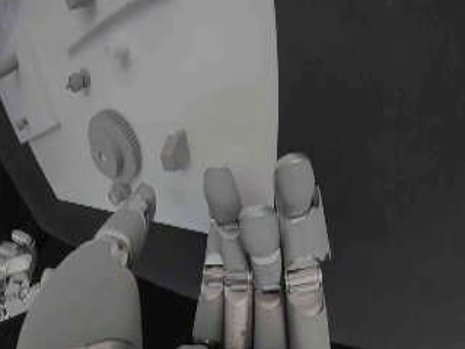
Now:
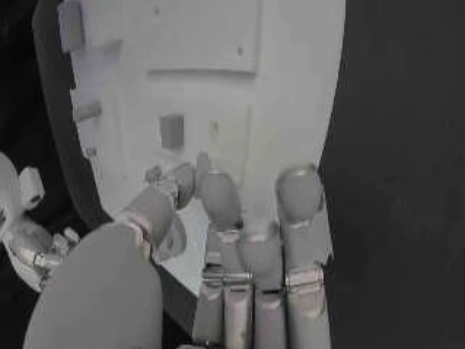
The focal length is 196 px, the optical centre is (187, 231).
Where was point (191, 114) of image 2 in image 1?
out of view
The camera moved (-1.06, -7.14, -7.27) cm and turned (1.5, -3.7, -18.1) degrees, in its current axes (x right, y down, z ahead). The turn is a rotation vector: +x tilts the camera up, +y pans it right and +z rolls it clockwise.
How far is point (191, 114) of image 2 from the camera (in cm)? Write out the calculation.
Match in image 1: out of view, so can't triangulate
Depth by eye ≈ 14.8 cm
